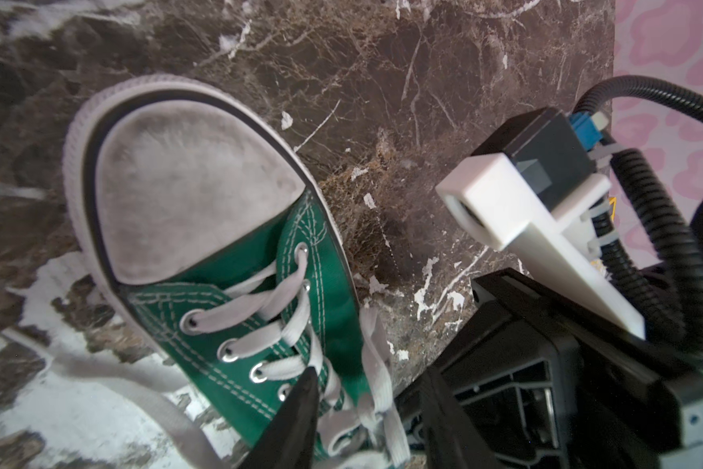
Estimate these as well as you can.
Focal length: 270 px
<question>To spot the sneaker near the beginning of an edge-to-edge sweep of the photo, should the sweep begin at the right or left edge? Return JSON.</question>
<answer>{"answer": "left"}</answer>
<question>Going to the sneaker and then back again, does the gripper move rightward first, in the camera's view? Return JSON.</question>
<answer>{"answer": "no"}</answer>
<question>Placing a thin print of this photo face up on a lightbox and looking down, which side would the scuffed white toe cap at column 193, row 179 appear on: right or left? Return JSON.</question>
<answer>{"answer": "left"}</answer>
